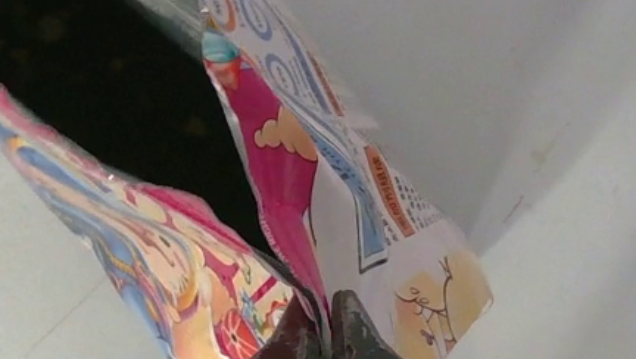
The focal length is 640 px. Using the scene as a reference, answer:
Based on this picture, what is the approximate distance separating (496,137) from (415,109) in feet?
0.21

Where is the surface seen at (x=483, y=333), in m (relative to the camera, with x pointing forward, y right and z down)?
(0.433, 0.116, 0.107)

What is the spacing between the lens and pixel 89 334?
40.5 cm

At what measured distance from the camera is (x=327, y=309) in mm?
128

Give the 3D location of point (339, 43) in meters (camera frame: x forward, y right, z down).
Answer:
(0.472, 0.016, -0.099)

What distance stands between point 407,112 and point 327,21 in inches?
3.51

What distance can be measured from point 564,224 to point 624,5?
0.624ft

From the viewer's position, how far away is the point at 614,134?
1.580ft

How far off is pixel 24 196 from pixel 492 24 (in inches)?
14.11

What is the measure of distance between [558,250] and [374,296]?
33.2 centimetres

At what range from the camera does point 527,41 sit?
0.49 m

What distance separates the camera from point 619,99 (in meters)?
0.49

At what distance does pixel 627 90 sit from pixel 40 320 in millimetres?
457

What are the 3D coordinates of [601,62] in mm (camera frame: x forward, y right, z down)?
(494, 220, -90)

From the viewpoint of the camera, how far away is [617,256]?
0.46 meters

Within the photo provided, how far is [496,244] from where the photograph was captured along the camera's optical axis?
0.45m

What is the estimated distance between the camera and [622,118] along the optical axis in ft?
1.59

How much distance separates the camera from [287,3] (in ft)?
1.55
